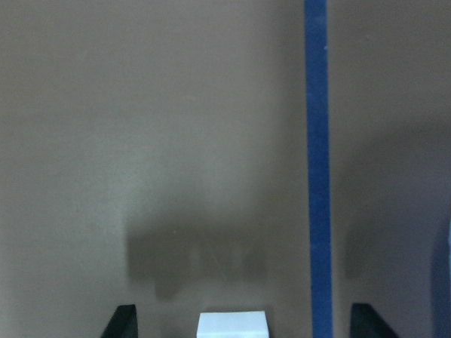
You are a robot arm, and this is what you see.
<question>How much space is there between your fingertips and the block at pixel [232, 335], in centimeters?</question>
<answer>approximately 1.3 cm</answer>
